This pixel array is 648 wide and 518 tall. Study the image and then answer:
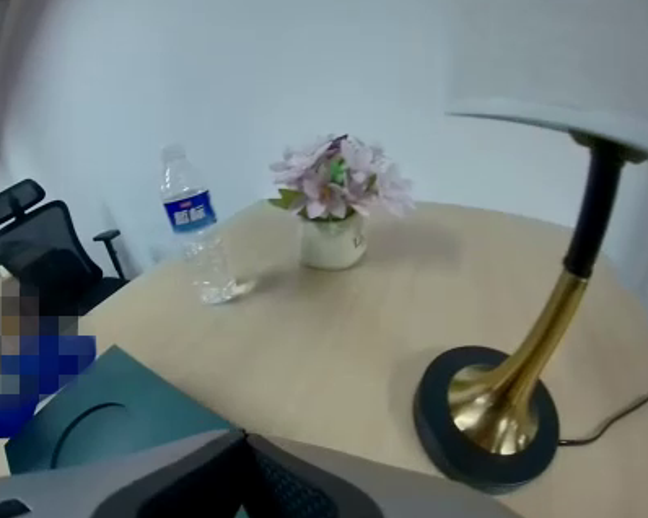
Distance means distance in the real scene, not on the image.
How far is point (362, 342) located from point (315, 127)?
64.2cm

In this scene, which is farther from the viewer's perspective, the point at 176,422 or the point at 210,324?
the point at 210,324

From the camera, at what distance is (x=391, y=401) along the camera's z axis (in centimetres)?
20.2

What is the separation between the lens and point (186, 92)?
2.412 feet

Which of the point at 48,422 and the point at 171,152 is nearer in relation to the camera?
the point at 48,422

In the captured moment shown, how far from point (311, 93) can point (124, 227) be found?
4.246ft

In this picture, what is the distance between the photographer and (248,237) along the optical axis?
0.568m

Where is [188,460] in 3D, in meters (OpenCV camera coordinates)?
(-0.043, 0.069, 0.057)

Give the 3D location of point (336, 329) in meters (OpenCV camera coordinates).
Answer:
(0.016, 0.082, 0.286)

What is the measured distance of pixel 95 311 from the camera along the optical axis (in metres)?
0.331

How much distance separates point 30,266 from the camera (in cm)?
68.4

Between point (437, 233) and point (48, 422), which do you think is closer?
point (48, 422)

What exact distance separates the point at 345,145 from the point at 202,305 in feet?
1.006

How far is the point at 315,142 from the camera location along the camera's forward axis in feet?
1.201

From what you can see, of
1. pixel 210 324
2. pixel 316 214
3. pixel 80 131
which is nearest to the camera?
pixel 210 324

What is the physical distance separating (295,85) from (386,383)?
761mm

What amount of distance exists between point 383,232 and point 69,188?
215.2 cm

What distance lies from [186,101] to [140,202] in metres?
0.615

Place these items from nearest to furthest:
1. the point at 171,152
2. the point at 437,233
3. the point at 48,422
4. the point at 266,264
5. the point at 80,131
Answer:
the point at 48,422, the point at 171,152, the point at 266,264, the point at 437,233, the point at 80,131

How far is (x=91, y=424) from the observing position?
0.097 metres

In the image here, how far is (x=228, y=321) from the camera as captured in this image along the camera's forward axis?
0.991ft

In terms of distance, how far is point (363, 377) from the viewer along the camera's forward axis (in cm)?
22.6

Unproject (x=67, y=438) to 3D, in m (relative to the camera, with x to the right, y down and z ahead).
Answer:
(-0.179, 0.126, 0.081)
